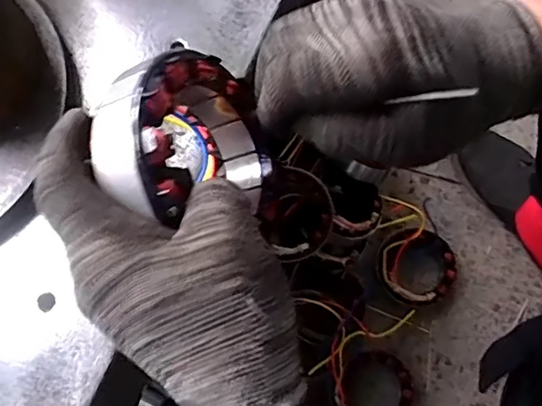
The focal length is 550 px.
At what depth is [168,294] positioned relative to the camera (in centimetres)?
21.9

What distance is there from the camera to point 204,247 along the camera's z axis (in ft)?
0.735

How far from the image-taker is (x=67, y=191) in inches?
9.33

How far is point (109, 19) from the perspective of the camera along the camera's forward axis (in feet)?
1.540

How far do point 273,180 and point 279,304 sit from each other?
11.6 centimetres

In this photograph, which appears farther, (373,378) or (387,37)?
(373,378)

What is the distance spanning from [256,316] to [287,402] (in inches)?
1.56

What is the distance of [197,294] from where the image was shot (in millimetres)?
220

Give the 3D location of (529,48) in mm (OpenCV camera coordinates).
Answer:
(134, -80, 287)

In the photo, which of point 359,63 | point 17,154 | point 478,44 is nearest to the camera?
point 359,63

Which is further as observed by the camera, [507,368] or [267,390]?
[507,368]

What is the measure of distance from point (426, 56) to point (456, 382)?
66.4cm

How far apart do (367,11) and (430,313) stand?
25.23 inches

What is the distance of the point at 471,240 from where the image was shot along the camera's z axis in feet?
2.822

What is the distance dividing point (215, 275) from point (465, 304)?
2.257 feet

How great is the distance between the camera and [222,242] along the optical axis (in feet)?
0.737

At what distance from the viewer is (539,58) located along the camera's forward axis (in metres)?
0.286

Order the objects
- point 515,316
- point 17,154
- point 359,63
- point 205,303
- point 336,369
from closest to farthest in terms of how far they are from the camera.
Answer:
point 205,303, point 359,63, point 17,154, point 336,369, point 515,316

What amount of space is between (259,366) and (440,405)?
65.9 centimetres

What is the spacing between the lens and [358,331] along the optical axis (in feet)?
2.440

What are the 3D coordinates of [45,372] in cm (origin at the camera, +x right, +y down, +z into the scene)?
(-16.0, 12.1, 39.4)

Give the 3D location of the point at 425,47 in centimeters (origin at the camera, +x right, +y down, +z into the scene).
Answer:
(7.3, -7.3, 26.1)

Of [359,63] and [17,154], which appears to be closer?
[359,63]
